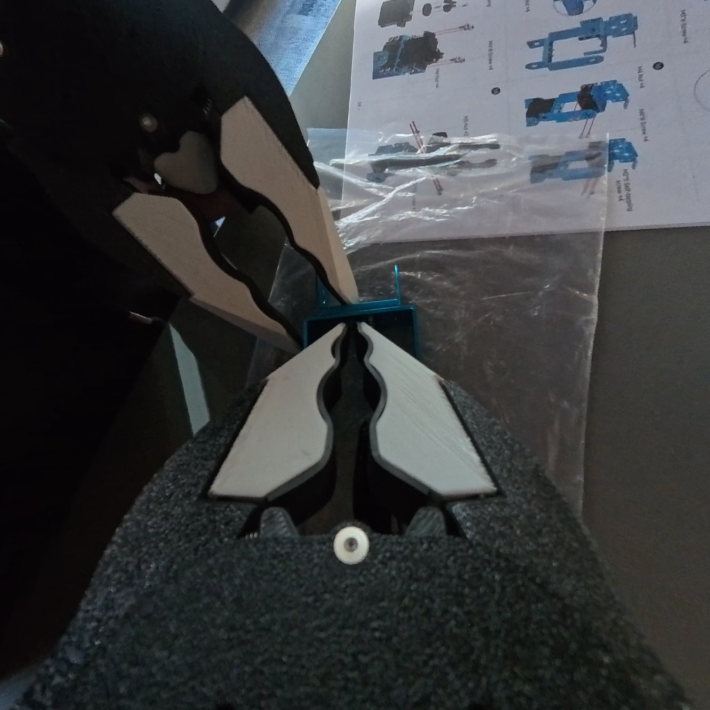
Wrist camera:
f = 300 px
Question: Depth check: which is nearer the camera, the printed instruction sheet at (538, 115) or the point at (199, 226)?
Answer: the point at (199, 226)

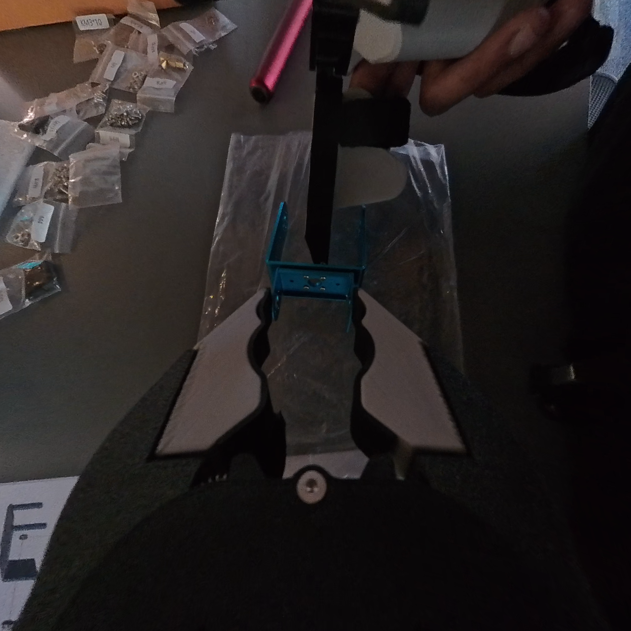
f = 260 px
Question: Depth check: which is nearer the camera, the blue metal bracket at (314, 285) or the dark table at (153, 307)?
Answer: the blue metal bracket

